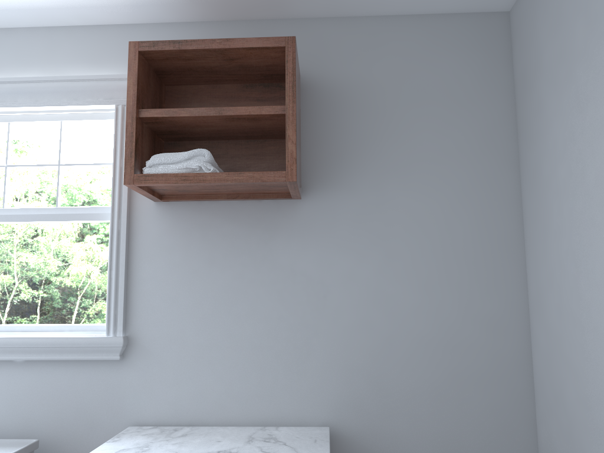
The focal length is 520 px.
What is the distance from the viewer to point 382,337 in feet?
7.15

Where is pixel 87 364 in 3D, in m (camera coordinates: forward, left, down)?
(2.22, 0.91, 0.59)

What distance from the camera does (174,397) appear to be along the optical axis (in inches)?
86.0

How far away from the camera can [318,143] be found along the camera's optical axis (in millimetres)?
2302

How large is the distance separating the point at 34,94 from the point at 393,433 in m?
2.15

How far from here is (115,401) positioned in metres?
2.20

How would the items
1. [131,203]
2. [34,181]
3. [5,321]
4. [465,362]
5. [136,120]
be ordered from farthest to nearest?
[34,181], [5,321], [131,203], [465,362], [136,120]

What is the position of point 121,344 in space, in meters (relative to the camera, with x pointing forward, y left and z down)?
(2.18, 0.75, 0.49)

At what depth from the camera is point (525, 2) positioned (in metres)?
2.16

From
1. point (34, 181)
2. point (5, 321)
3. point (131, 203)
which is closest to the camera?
point (131, 203)

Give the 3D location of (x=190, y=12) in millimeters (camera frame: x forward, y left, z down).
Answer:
(2325, 497, -953)

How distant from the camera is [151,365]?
7.24 feet

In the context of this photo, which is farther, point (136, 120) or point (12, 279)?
point (12, 279)

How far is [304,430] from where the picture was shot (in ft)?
6.81

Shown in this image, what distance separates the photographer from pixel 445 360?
7.07ft

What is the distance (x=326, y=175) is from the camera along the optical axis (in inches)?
89.8

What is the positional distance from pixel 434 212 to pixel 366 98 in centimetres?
59

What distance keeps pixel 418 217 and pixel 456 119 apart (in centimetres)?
47

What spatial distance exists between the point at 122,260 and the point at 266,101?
93 centimetres

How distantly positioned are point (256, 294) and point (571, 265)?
1.21 metres

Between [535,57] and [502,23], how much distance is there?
360 mm

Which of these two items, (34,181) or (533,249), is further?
(34,181)

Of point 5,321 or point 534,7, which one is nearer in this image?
point 534,7
